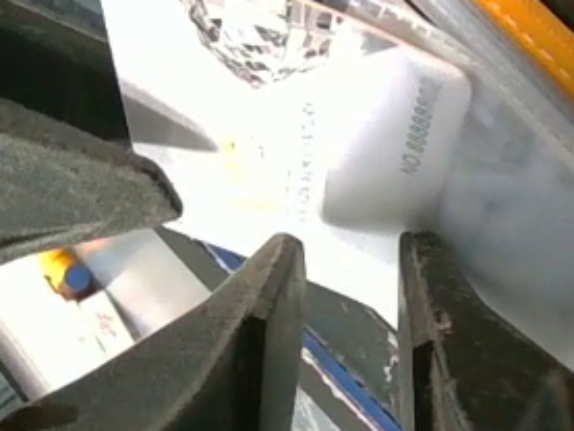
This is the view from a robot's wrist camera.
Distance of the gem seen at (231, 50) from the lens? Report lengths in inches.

About 5.3 inches

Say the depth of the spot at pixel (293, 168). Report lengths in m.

About 0.149 meters

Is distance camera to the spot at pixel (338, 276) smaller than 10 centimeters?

No

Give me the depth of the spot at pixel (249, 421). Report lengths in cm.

About 10.8 centimeters

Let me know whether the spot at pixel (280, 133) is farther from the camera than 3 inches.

Yes

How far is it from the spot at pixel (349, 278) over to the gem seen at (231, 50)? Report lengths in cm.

About 5.4 centimeters

